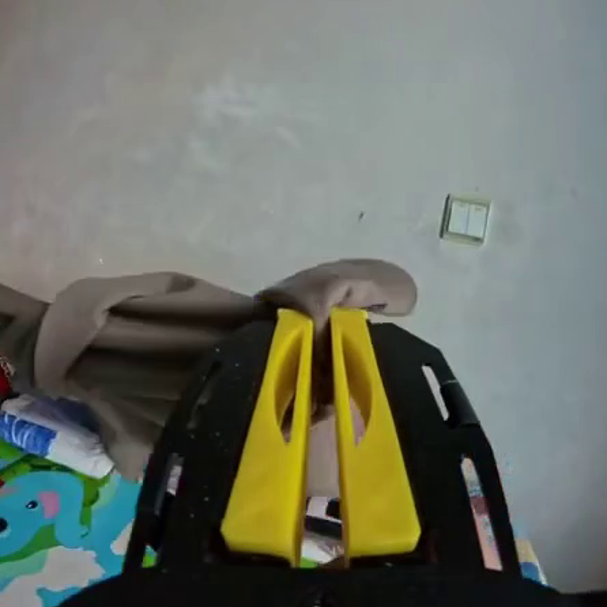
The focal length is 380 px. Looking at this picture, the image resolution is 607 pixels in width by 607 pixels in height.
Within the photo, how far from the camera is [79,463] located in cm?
73.4

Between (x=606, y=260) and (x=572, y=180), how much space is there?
21.5 centimetres

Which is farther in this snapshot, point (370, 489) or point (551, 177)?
point (551, 177)

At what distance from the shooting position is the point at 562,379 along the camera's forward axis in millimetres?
824

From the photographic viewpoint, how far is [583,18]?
0.650 meters

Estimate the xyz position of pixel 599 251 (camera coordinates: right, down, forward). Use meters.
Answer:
(0.712, -0.131, 0.756)

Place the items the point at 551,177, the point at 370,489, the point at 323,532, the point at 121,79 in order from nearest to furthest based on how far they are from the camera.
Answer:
1. the point at 370,489
2. the point at 323,532
3. the point at 551,177
4. the point at 121,79

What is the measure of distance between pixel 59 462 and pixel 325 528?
61.6 centimetres

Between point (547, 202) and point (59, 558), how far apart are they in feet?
4.042

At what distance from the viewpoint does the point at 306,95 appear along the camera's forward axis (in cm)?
82.6

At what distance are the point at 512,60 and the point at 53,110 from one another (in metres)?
1.276

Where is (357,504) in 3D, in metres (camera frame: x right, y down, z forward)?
(0.009, 0.036, 0.063)

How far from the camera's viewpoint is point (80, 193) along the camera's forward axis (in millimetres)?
982

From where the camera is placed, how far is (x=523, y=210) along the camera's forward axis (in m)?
0.779

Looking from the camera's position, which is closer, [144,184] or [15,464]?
[15,464]

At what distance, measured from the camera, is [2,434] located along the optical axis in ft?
2.473

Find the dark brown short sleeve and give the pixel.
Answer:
[134, 327]

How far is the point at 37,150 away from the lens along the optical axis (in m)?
0.990
